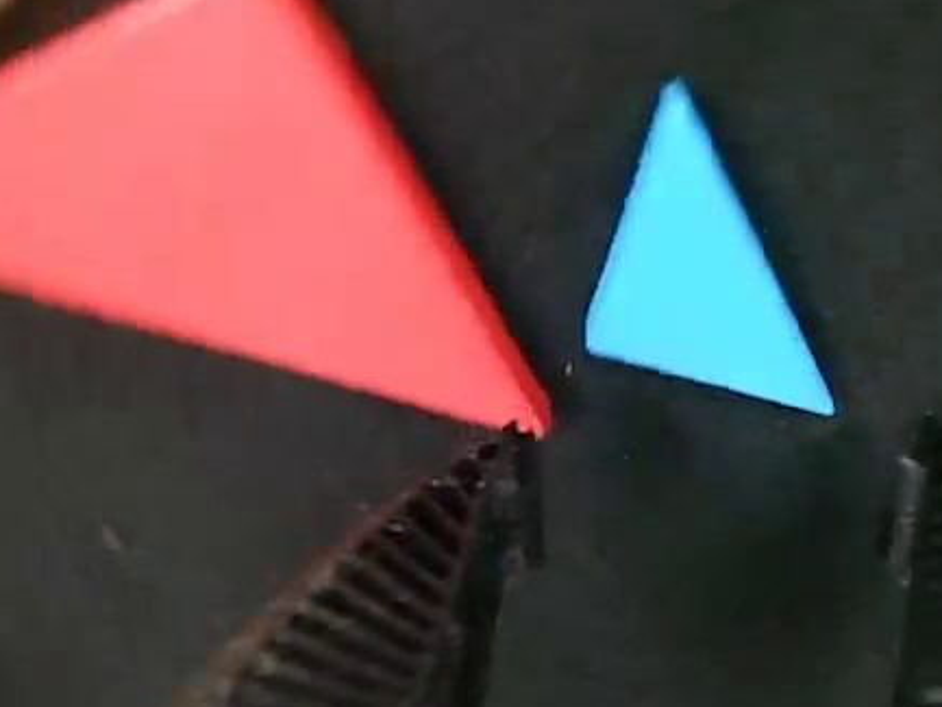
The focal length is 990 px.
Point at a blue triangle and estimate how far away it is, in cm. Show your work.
Location: (695, 281)
Edge pixels: (585, 324), (759, 244)
Apparent size = √((759 - 585)² + (324 - 244)²) = 192 px
Actual size ≈ 2.5 cm
Depth = focal length · actual size / apparent size = 990 · 2.5 / 192 = 12.9 cm
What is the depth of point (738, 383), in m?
0.137
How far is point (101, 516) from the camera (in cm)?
14.8
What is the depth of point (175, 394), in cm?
14.0
